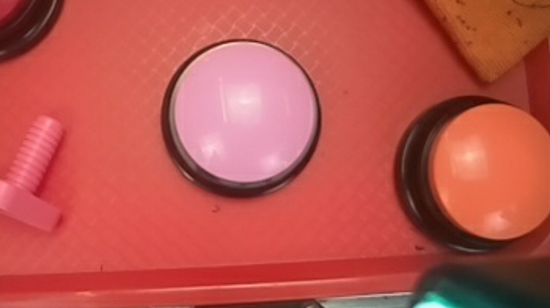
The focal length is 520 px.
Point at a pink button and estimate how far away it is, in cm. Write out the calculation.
Position in the image: (239, 115)
Opposite edges: (171, 153), (311, 83)
Size in pixels = √((311 - 171)² + (153 - 83)²) = 157 px
Physical size ≈ 7.9 cm
Distance from the camera = focal length · physical size / size in pixels = 520 · 7.9 / 157 = 26.2 cm
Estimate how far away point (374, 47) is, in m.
0.296
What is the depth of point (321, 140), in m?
0.290
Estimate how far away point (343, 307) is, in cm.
28.3
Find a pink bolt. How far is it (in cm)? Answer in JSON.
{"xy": [27, 173], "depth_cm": 26.5}
